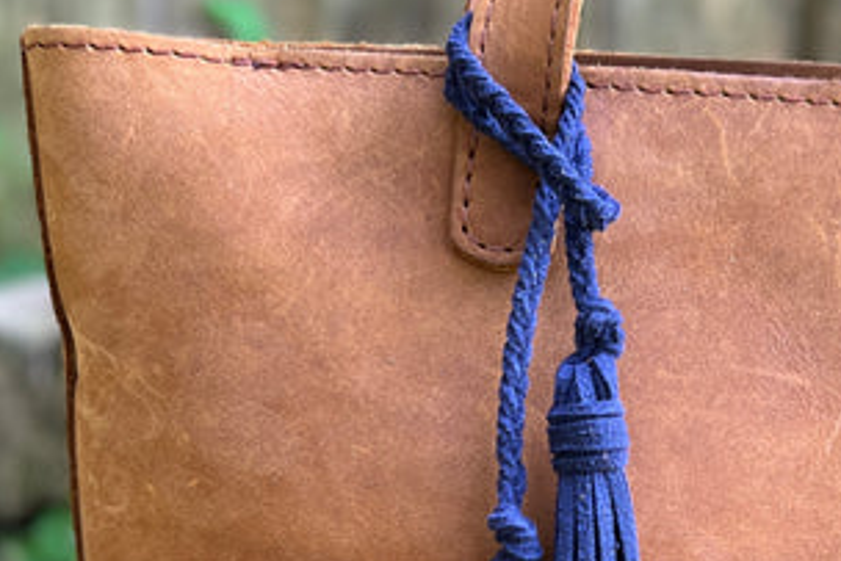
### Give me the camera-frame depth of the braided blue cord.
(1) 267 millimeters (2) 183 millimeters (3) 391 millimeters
(3)

